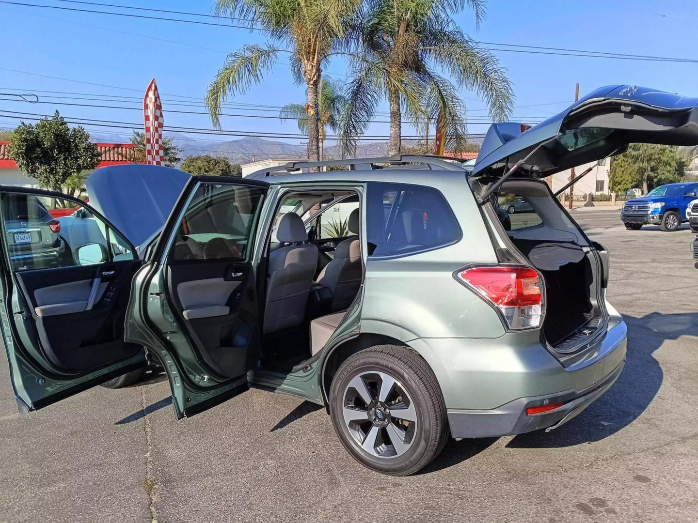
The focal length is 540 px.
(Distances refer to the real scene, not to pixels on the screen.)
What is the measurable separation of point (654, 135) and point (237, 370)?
9.44ft

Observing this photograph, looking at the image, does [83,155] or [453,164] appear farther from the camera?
[83,155]

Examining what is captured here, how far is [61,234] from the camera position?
411cm

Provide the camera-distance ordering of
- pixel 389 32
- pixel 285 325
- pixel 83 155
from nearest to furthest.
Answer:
pixel 285 325 → pixel 389 32 → pixel 83 155

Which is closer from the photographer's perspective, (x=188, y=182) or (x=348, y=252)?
(x=188, y=182)

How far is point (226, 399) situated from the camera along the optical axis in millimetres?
3547

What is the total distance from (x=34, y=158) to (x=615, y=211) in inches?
1375

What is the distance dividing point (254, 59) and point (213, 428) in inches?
444

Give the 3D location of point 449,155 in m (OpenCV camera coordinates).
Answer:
(2.87, -3.05, 15.51)

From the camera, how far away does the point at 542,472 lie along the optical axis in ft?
10.5

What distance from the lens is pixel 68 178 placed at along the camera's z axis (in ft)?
76.0

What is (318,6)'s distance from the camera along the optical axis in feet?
39.7

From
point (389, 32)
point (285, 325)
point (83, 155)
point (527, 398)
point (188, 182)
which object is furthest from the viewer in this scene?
point (83, 155)

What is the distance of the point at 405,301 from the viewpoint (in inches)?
118

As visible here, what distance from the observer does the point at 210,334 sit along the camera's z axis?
3.46m

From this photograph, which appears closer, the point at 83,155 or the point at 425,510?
the point at 425,510

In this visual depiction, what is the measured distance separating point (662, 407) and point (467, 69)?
1113cm

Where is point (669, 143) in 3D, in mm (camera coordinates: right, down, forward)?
(1832, -674, 3092)

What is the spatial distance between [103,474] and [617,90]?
143 inches

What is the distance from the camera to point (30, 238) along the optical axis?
3703 mm

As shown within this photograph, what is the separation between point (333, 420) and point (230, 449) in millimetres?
758

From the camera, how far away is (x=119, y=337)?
157 inches

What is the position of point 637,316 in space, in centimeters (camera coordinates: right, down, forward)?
(361, 70, 679)
